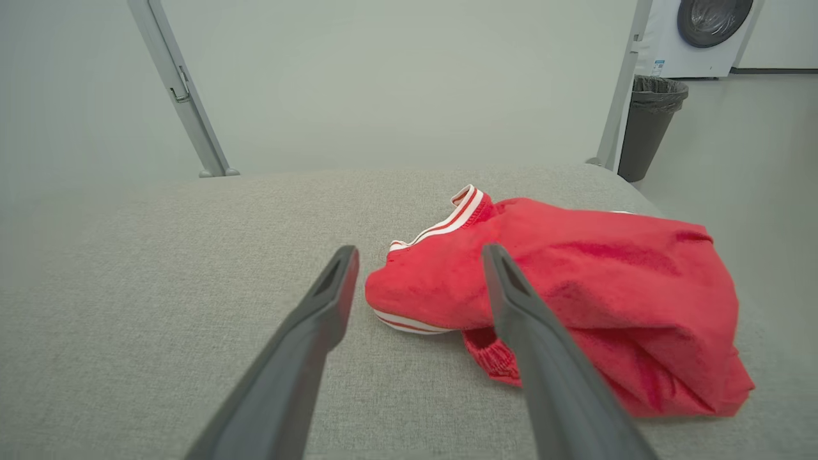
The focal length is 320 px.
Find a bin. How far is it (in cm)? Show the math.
Pixel: (655, 125)
Opposite edges: (645, 174), (662, 79)
Apparent size = sqrt((662 - 645)**2 + (174 - 79)**2) = 97 px
True size ~ 27.9 cm
Depth = focal length * true size / apparent size = 320 * 27.9 / 97 = 92.0 cm
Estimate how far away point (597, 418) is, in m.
0.058
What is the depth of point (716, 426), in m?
0.175
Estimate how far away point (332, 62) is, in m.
0.631
